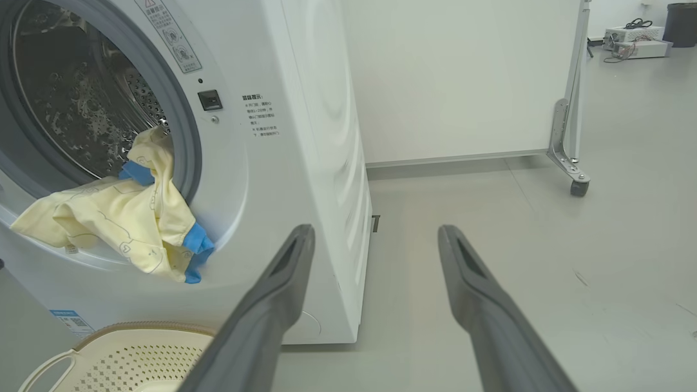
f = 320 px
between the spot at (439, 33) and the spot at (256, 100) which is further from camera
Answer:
The spot at (439, 33)
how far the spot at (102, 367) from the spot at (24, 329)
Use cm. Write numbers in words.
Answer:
Forty centimetres
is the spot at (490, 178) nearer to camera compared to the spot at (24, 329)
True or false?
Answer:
False
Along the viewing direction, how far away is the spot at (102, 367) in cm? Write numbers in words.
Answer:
Forty-four centimetres
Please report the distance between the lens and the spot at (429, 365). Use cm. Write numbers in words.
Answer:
Forty-four centimetres
